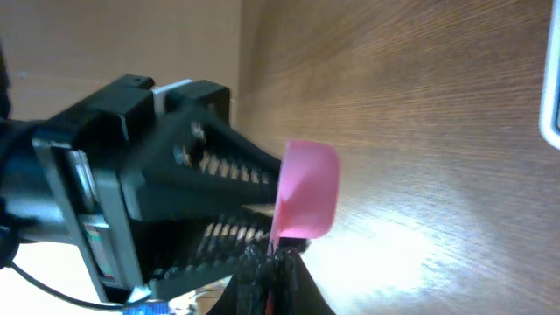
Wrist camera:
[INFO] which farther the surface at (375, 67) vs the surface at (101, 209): the surface at (375, 67)
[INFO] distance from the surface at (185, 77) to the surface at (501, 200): 0.723 meters
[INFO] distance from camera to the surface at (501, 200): 0.151 meters
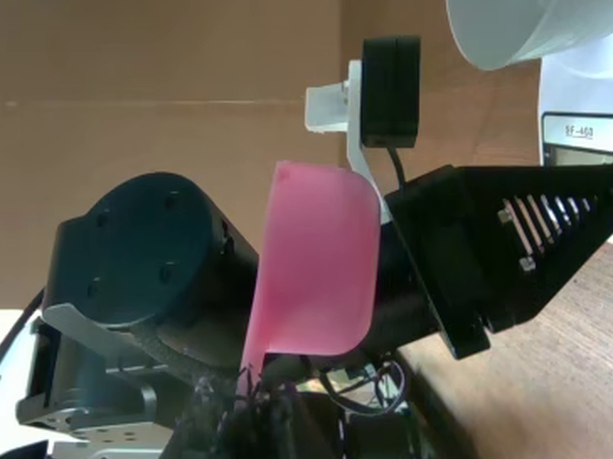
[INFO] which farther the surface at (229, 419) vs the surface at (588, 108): the surface at (588, 108)
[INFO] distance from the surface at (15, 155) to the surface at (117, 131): 0.194 meters
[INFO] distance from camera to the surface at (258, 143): 1.009 meters
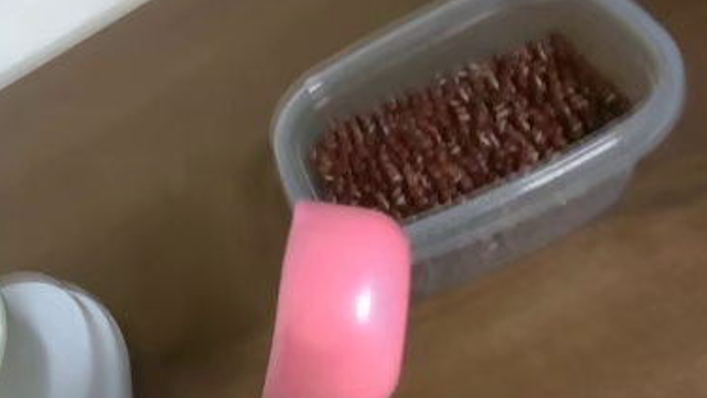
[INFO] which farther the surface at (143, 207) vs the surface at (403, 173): the surface at (143, 207)
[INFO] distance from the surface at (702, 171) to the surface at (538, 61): 0.089 meters
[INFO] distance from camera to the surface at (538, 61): 0.306 meters
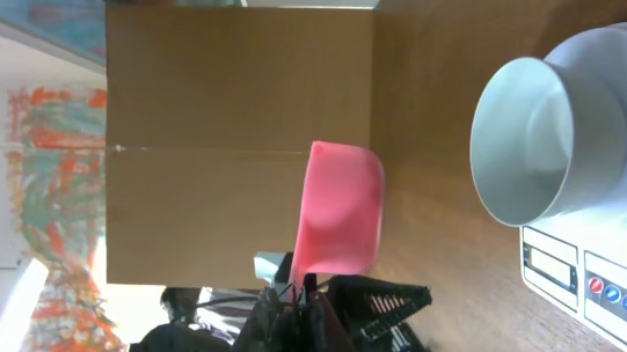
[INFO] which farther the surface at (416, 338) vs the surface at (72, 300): the surface at (72, 300)
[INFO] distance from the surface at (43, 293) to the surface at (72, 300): 0.186 meters
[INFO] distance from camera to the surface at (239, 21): 1.026 meters
